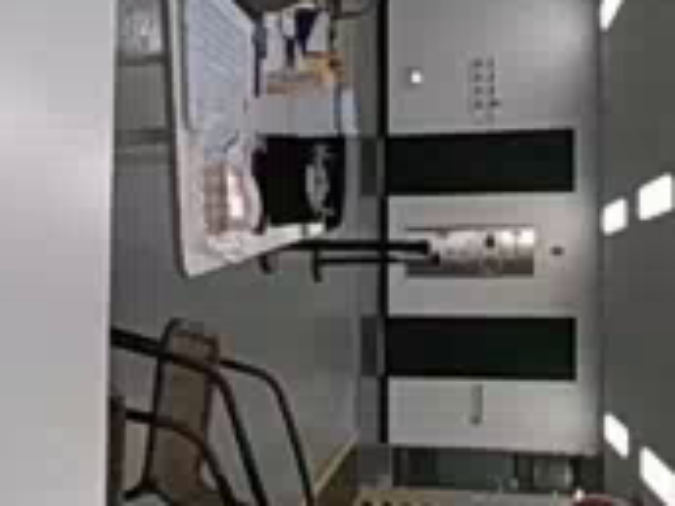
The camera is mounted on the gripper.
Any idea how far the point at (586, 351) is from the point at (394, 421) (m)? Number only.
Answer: 2.09
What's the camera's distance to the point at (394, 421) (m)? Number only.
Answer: 9.08
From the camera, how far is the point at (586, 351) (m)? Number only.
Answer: 8.89
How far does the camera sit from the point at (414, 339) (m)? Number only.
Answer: 9.00
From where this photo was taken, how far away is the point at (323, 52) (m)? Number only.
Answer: 2.03
